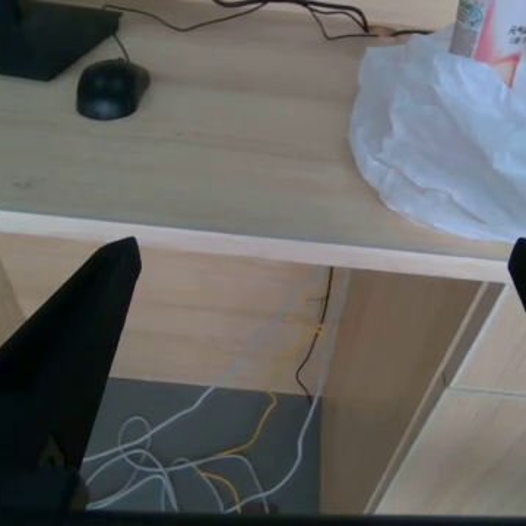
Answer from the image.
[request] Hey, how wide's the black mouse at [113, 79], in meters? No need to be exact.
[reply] 0.05 m.
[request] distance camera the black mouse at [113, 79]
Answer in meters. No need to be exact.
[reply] 0.40 m.
